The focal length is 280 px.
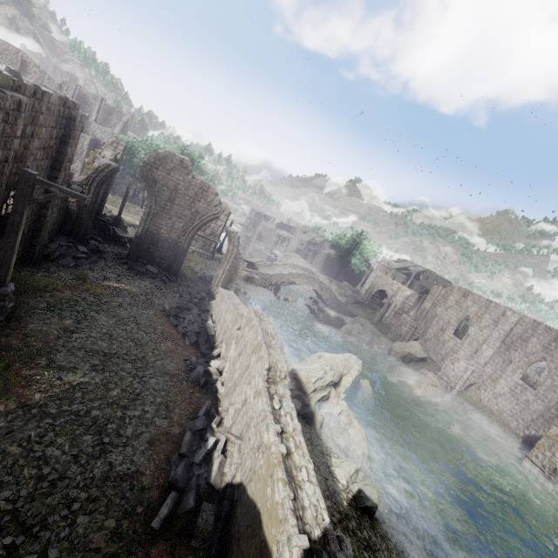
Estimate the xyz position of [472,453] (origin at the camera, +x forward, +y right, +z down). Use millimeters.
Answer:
(21266, 14720, 13324)

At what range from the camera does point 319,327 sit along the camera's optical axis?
3516 centimetres

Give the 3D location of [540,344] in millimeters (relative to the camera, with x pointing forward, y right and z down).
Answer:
(26375, 24685, 6223)

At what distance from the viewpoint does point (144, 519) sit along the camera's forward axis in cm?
551

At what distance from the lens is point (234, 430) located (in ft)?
24.3

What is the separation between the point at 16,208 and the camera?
7.70m

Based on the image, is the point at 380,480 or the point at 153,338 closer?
the point at 153,338

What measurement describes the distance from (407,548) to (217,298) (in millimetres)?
13936

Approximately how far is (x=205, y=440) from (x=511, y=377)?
32.3m

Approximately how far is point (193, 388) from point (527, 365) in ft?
105

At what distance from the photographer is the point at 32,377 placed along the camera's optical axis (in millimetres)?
7199

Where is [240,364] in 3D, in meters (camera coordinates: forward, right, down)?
(9.79, -1.36, 3.01)

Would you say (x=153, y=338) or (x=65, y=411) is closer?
(x=65, y=411)

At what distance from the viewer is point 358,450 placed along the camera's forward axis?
14219 mm

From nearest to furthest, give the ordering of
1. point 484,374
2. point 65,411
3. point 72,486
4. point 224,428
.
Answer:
point 72,486
point 65,411
point 224,428
point 484,374

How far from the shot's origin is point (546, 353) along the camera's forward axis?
2577cm

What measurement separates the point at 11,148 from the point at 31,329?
5414 millimetres

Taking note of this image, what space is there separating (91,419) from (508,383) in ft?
114

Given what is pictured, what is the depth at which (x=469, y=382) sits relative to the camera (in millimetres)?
29297

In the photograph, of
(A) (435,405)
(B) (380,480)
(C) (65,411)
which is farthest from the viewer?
(A) (435,405)

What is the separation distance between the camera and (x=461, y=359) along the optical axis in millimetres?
29172

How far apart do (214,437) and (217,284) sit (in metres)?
14.1

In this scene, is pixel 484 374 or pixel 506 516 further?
pixel 484 374
